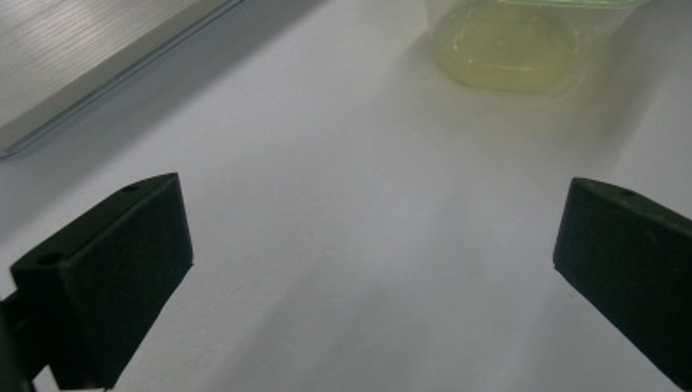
how far away is the surface at (350, 285) from the camera in this shot
(Unit: metres)
0.138 m.
Report the depth value at the surface at (682, 291). (Unit: metres)
0.063 m.
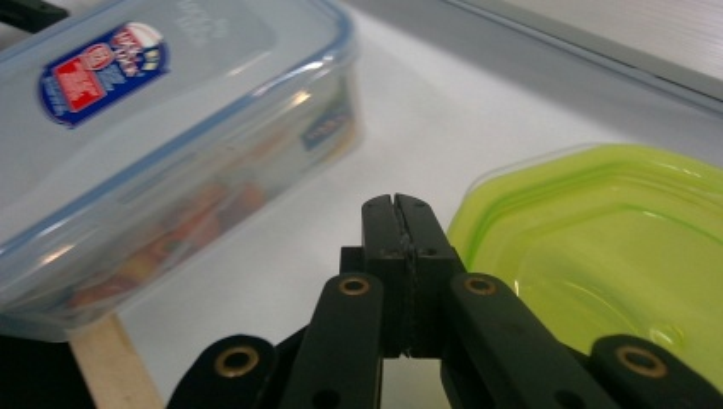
how far away is the lime green lid at (614, 237) from the camera in this shot
(Unit: metres)
0.154 m.
Report the depth value at the surface at (718, 220). (Unit: metres)
0.150 m.
